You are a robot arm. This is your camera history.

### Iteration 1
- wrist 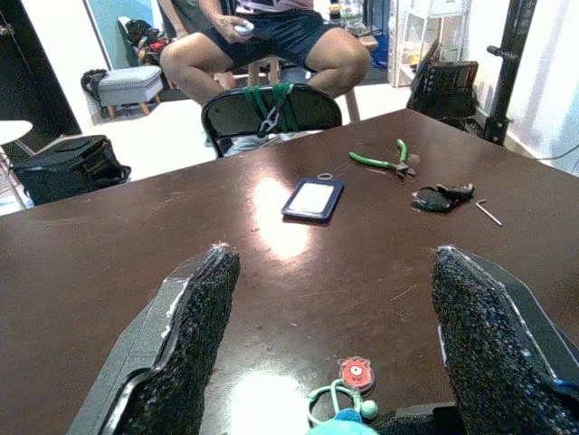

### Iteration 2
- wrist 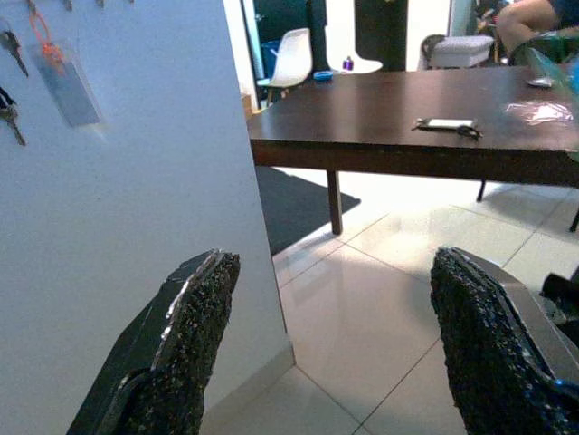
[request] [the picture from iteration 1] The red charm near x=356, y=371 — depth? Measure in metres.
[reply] 0.301 metres.
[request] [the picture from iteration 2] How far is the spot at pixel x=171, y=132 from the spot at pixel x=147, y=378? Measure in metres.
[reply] 0.606 metres.
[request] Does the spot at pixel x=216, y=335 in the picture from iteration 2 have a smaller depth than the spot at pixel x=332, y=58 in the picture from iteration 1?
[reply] Yes.
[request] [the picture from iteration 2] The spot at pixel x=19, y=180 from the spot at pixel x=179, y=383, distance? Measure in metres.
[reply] 0.548 metres.
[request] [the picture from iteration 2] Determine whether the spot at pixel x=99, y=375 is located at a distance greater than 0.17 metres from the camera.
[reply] No.
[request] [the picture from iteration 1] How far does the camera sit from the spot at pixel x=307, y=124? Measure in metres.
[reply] 1.015 metres.
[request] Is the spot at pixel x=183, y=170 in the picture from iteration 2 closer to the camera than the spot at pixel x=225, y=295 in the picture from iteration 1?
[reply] No.
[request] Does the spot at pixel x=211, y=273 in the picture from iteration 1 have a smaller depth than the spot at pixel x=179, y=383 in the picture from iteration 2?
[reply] No.
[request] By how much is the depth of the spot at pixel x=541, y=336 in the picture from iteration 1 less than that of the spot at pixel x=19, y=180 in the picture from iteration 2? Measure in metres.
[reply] 0.423 metres.
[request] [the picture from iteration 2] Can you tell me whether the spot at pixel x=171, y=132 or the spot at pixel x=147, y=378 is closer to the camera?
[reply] The spot at pixel x=147, y=378.
